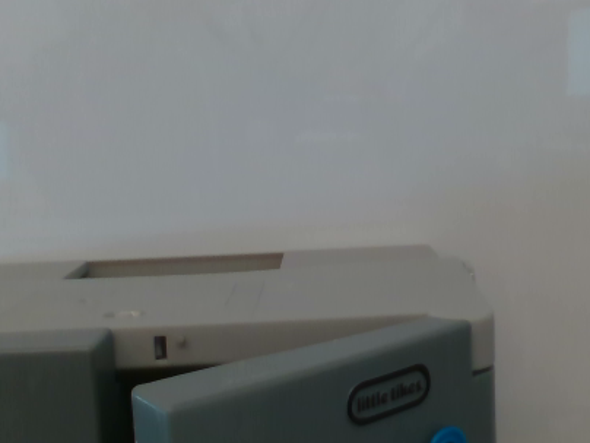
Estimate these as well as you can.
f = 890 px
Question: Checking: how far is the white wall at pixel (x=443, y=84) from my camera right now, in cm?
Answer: 49.4 cm

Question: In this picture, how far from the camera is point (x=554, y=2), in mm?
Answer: 483 mm

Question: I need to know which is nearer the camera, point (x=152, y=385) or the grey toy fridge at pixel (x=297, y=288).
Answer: point (x=152, y=385)

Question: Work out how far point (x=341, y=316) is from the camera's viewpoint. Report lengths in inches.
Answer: 14.2 in

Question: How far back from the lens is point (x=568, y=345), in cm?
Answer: 51.7 cm

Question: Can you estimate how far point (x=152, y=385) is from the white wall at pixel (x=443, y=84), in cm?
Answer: 26.7 cm

